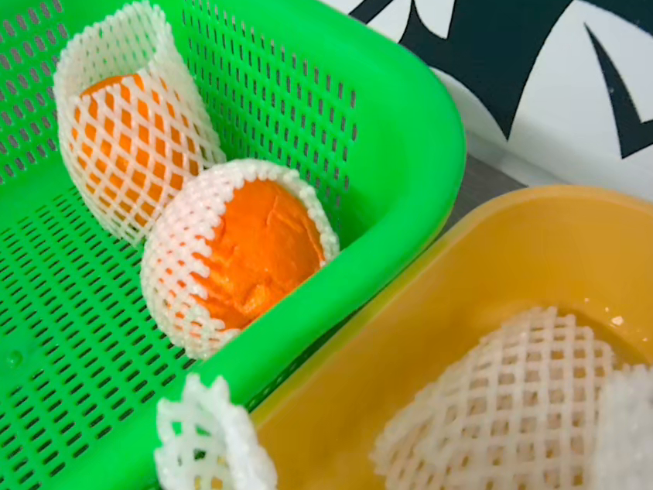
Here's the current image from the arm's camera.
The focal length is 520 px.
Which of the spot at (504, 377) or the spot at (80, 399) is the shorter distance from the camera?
The spot at (504, 377).
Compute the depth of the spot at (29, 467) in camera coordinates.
0.205 meters.
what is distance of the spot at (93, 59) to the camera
0.235 meters.
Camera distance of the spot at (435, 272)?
0.191 meters.
